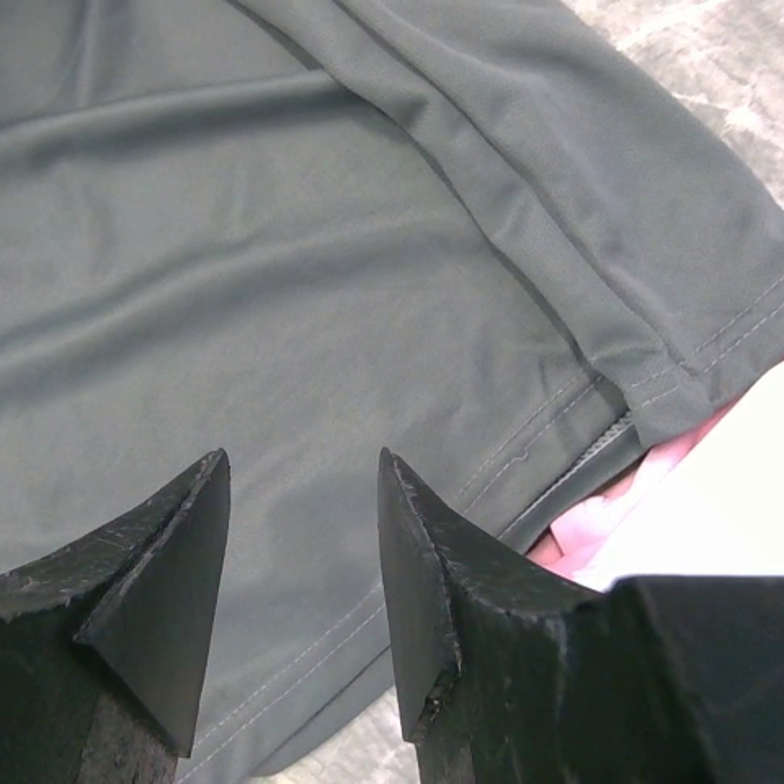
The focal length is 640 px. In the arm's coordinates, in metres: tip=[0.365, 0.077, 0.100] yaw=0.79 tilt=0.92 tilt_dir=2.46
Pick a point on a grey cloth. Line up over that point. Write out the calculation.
Grey cloth: at (111, 240)
Where the gripper would land: (343, 448)
Gap right in the picture ≈ -0.090 m
Gap up in the picture ≈ 0.080 m
Picture right, in the arm's axes = (cos(yaw), sin(yaw)) = (cos(0.79), sin(0.79)) = (0.704, 0.710)
Picture up, in the arm's axes = (-sin(yaw), cos(yaw)) = (-0.710, 0.704)
Move = gap right · picture right + gap up · picture up = -0.090 · (0.704, 0.710) + 0.080 · (-0.710, 0.704) = (-0.120, -0.008) m
Target = tip + move = (0.365, 0.077) + (-0.120, -0.008) = (0.245, 0.069) m
Length of the move = √((-0.120)² + (-0.008)²) = 0.120 m
Lined up to begin with (within 0.02 m)? 0.120 ≥ 0.02, so no
